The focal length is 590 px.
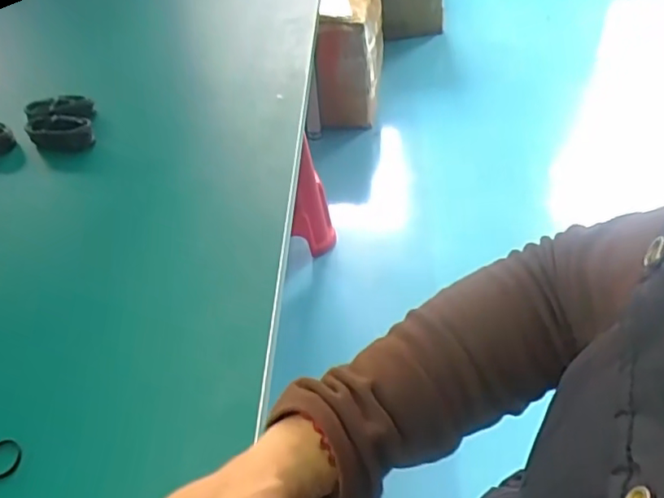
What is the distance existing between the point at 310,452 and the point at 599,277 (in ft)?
0.571

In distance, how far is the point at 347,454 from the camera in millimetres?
285

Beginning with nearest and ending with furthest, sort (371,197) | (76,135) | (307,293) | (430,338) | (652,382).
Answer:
1. (652,382)
2. (430,338)
3. (76,135)
4. (307,293)
5. (371,197)

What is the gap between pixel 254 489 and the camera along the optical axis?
26.1cm

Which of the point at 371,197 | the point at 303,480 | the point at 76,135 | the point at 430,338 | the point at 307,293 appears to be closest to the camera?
the point at 303,480

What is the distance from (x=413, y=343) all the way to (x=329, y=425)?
0.064 metres

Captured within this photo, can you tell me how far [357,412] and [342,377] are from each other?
0.021 metres

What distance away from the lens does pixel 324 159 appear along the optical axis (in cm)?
165.5

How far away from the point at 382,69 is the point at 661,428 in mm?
1521

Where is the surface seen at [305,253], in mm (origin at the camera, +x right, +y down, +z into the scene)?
(-62, 10, 1378)

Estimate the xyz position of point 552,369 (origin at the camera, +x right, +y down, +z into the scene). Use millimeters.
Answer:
(119, 64, 316)

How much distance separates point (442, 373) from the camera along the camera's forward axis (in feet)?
1.008

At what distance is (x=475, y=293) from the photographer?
33.2 cm

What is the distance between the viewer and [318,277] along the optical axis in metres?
1.382

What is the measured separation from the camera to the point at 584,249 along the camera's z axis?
12.90 inches

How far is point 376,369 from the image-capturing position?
305 mm

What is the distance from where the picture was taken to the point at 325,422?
28.3 centimetres

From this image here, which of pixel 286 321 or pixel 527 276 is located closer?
pixel 527 276

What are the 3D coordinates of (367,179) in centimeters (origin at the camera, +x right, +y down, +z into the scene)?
(10.3, -20.2, 171.1)

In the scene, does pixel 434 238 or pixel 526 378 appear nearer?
pixel 526 378

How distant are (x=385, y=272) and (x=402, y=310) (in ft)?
0.398

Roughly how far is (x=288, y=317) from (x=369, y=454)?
3.705 feet

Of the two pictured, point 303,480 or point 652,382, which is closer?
point 652,382
